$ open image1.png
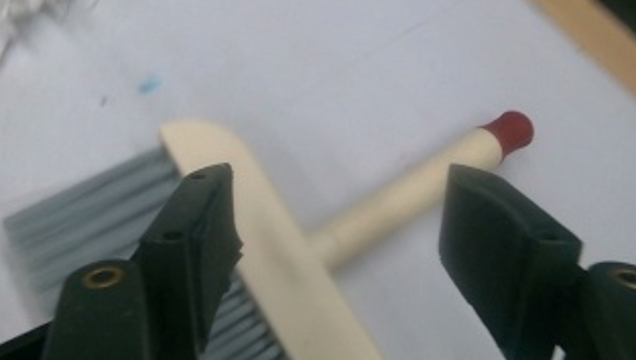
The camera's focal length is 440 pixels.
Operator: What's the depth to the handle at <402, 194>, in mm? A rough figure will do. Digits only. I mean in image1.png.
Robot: 227
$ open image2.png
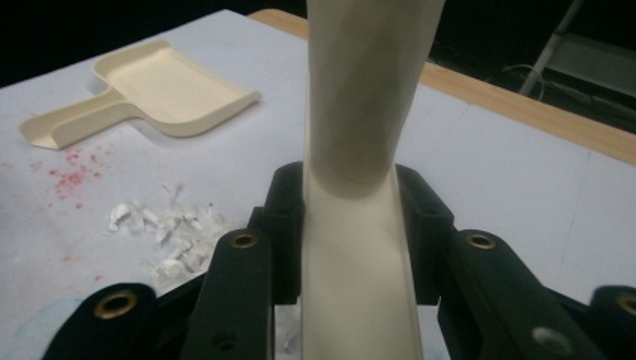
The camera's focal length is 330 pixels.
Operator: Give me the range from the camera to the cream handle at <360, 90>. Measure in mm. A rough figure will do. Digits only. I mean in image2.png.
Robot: 71
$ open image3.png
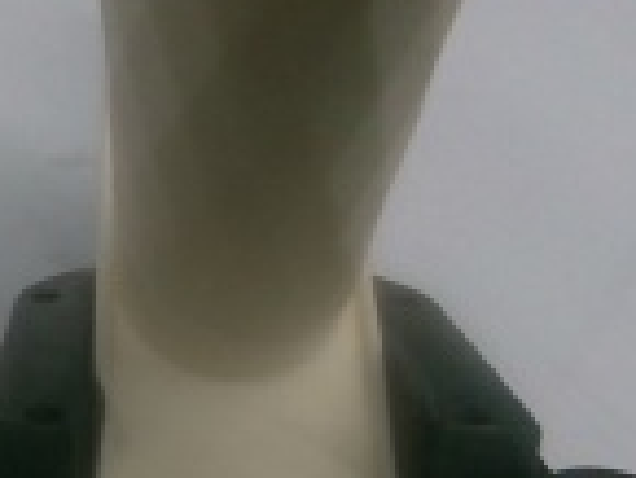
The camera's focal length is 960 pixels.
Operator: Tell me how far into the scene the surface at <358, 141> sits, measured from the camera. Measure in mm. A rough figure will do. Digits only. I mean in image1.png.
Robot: 239
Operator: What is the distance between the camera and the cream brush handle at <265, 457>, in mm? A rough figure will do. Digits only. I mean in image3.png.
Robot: 86
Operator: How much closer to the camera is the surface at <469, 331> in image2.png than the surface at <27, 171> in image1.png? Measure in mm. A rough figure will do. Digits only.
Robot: 122
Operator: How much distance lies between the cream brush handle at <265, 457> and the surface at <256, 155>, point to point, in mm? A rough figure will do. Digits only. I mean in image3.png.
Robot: 28
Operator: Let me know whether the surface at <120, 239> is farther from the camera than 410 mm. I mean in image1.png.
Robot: no
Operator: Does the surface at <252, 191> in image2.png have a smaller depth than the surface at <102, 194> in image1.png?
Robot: no
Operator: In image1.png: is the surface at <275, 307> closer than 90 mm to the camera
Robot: no
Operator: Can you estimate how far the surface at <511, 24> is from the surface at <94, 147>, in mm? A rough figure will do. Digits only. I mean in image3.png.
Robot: 121
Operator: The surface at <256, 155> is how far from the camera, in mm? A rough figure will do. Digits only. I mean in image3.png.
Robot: 77
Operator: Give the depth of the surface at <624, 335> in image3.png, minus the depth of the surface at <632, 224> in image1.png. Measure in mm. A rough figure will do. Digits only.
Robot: -47
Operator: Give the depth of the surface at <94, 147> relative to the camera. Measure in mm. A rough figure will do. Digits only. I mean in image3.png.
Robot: 184
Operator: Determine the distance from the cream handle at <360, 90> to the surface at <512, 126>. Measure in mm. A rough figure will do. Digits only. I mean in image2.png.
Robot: 323
